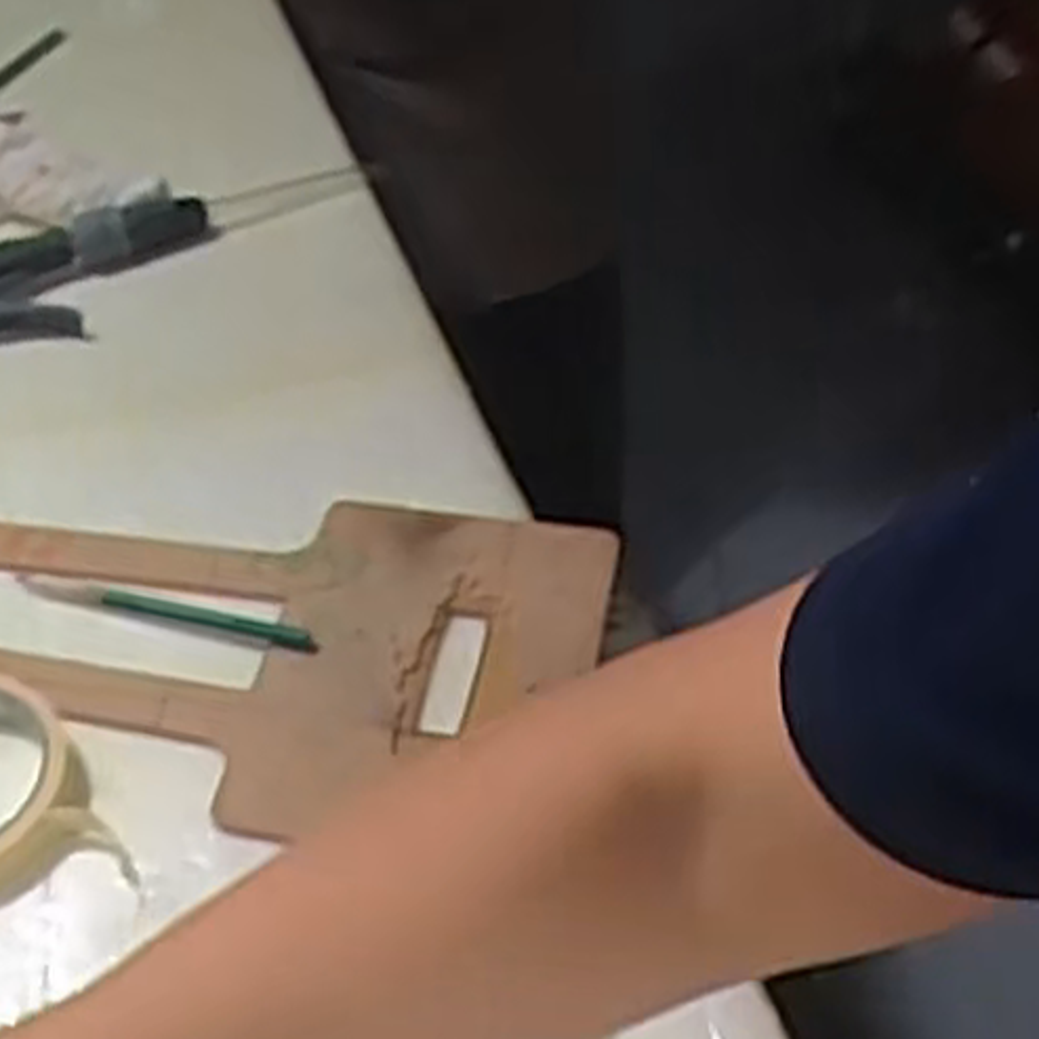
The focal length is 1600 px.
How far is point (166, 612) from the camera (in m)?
0.646
